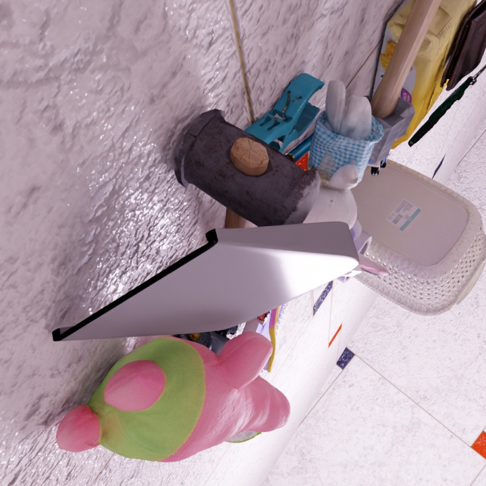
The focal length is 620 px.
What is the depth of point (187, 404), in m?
0.496
